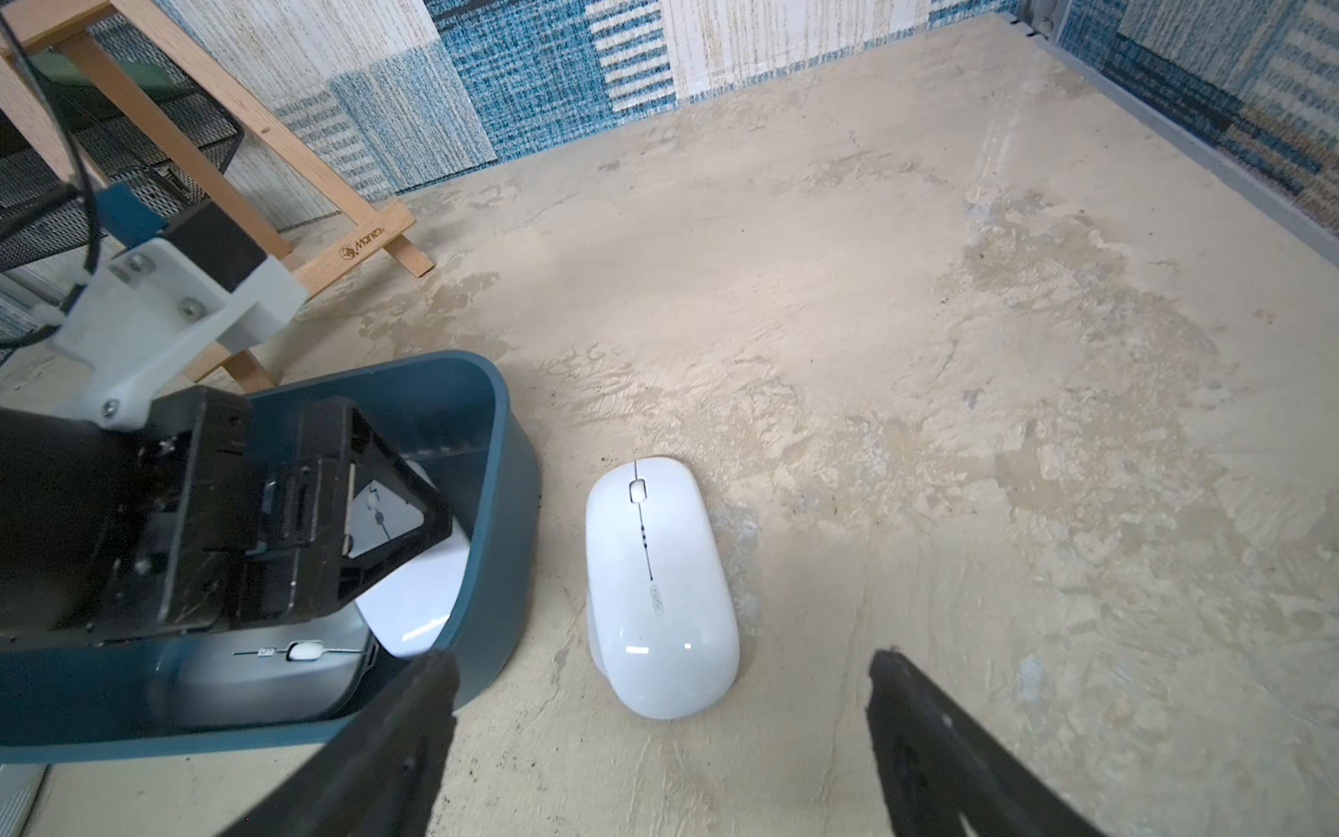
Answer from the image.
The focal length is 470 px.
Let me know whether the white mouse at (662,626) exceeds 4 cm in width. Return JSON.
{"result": true}

